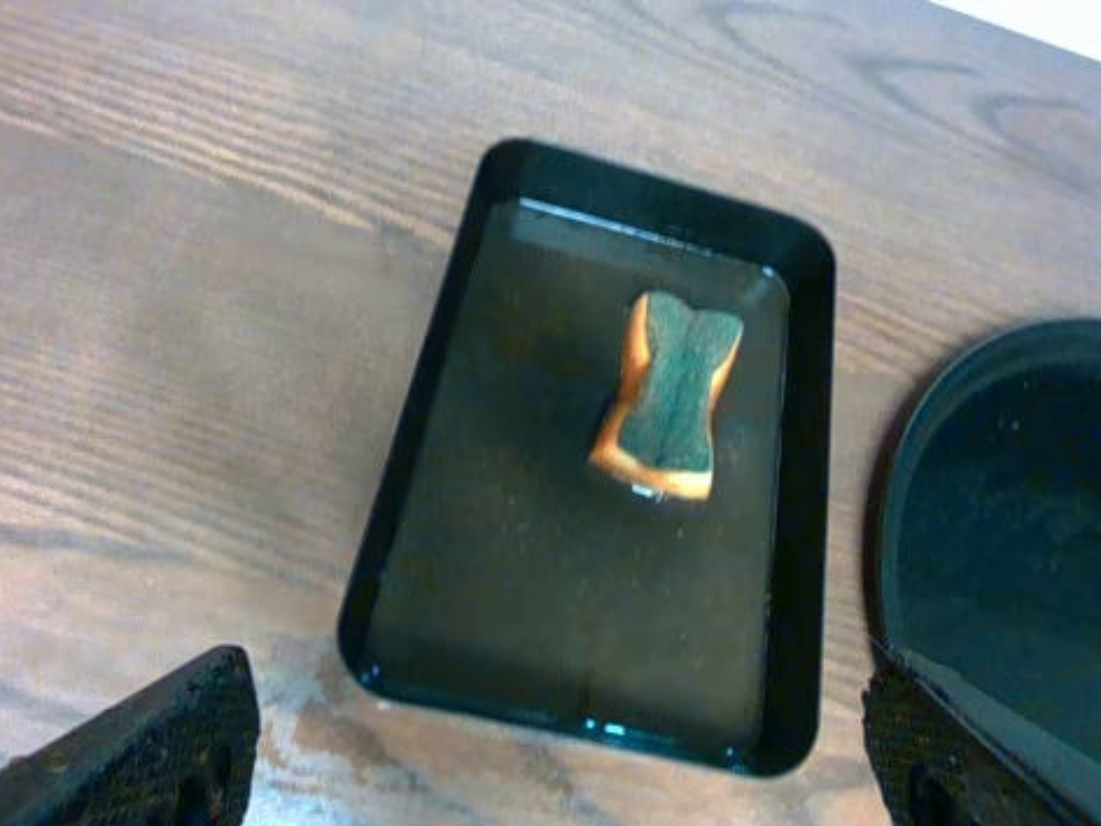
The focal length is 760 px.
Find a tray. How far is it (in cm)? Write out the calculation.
Pixel: (574, 607)
Opposite edges: (565, 732), (680, 187)
Apparent size = √((680 - 565)² + (732 - 187)²) = 557 px
True size ≈ 26.2 cm
Distance = focal length · true size / apparent size = 760 · 26.2 / 557 = 35.7 cm
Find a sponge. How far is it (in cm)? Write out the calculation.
Pixel: (654, 446)
Opposite edges: (646, 489), (695, 311)
Apparent size = √((695 - 646)² + (489 - 311)²) = 185 px
True size ≈ 8.9 cm
Distance = focal length · true size / apparent size = 760 · 8.9 / 185 = 36.6 cm
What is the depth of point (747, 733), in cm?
32.2
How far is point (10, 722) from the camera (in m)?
0.271
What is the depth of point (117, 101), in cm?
38.2
